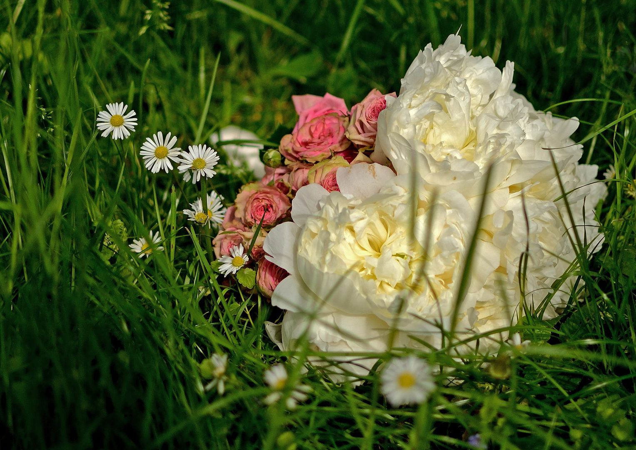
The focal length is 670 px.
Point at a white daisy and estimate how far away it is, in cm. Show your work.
Location: (407, 381)
Opposite edges: (381, 386), (432, 376)
Apparent span = √((432 - 381)² + (386 - 376)²) = 52 px
Physical span ≈ 2.3 cm
Depth = focal length × physical span / apparent span = 670 × 2.3 / 52 = 29.6 cm
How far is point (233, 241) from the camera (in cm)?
42.5
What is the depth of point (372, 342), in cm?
36.1
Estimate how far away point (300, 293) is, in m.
0.374
